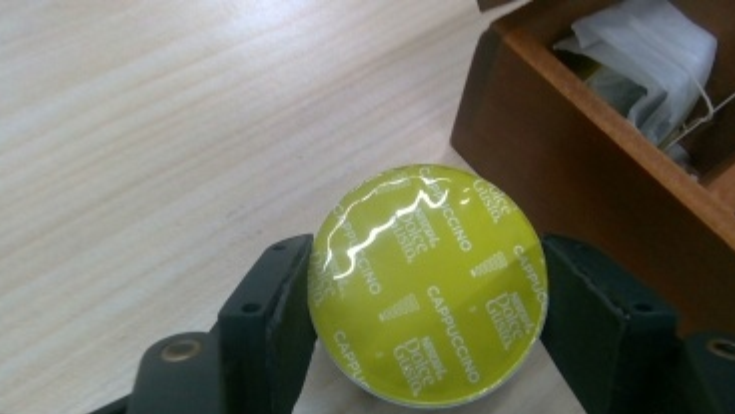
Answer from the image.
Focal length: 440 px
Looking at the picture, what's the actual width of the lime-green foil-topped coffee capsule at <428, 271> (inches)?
Approx. 1.8in
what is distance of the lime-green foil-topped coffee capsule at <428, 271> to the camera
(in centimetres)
Approx. 8.3cm
